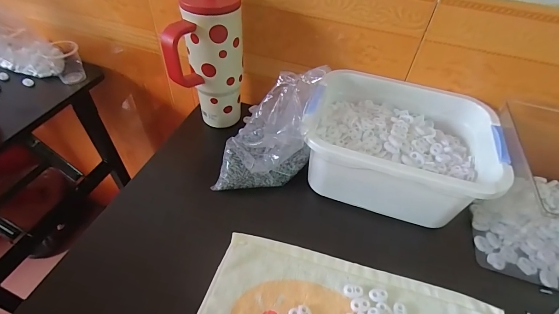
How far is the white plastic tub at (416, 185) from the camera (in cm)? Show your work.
Endpoints: (309, 136), (506, 191)
Actual size: about 29.8 cm
Size in the image = sqrt((506 - 309)^2 + (191 - 136)^2) = 205 px
Focal length: about 300 px
Distance = focal length * actual size / size in the image = 300 * 29.8 / 205 = 43.6 cm
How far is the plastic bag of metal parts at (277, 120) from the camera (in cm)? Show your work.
Endpoints: (327, 66), (212, 189)
Actual size: about 24.5 cm
Size in the image = sqrt((327 - 212)^2 + (189 - 66)^2) = 168 px
Distance = focal length * actual size / size in the image = 300 * 24.5 / 168 = 43.8 cm
